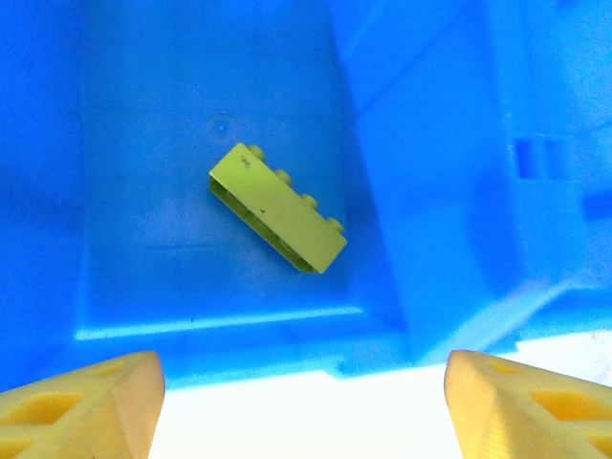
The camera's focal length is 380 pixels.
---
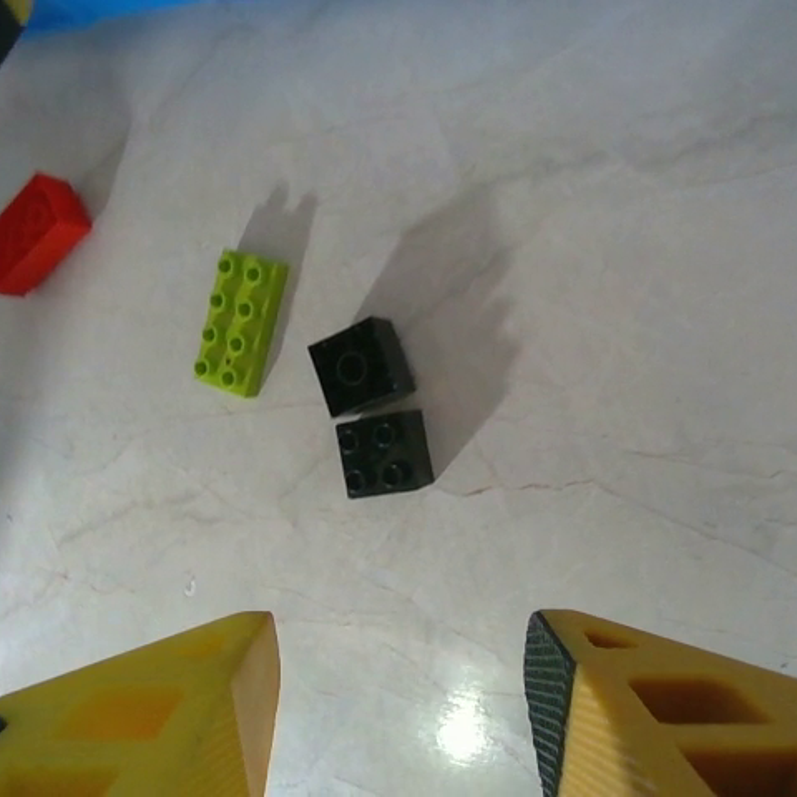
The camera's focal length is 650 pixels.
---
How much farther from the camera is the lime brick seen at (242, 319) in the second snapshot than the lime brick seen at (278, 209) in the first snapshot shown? 13.3 cm
